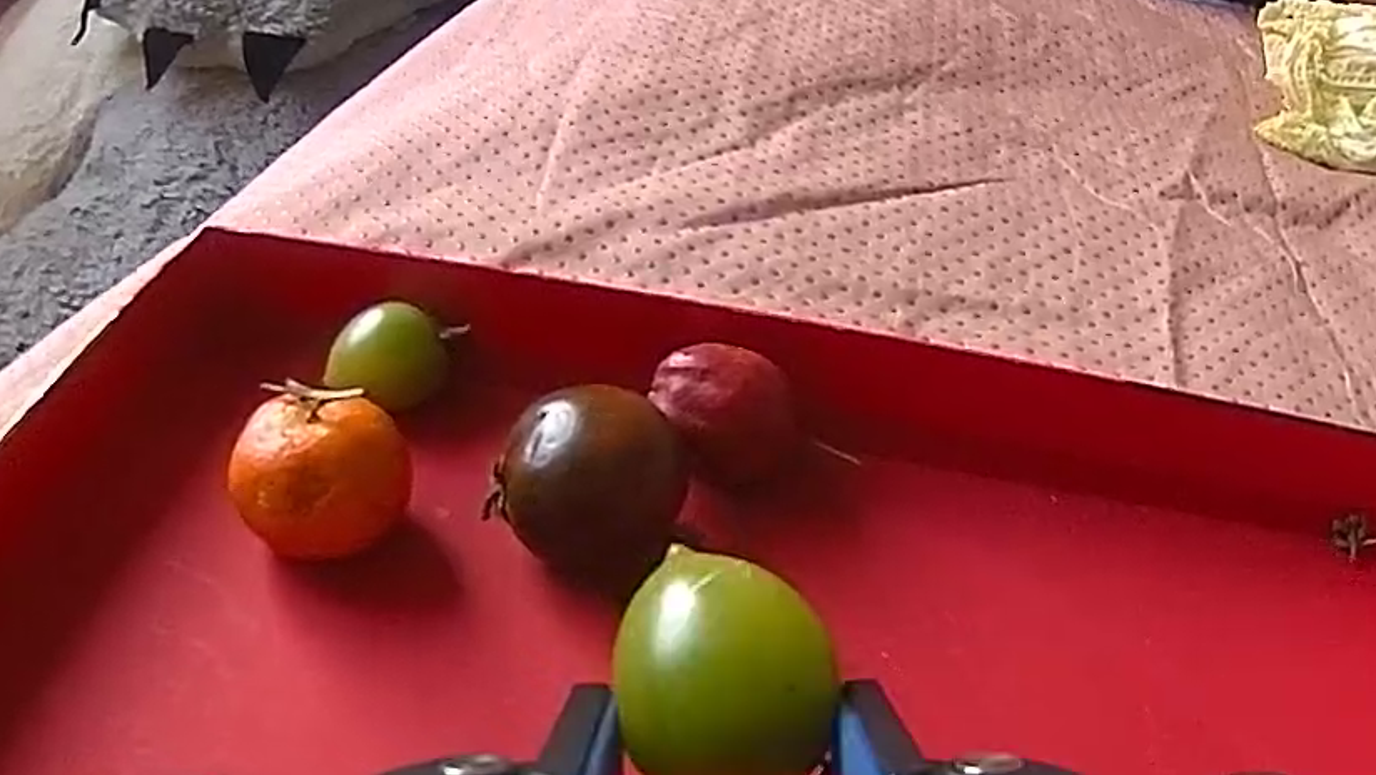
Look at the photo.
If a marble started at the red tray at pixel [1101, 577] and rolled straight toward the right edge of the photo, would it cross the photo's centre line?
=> No.
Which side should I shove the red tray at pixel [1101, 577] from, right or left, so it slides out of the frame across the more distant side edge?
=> Right.
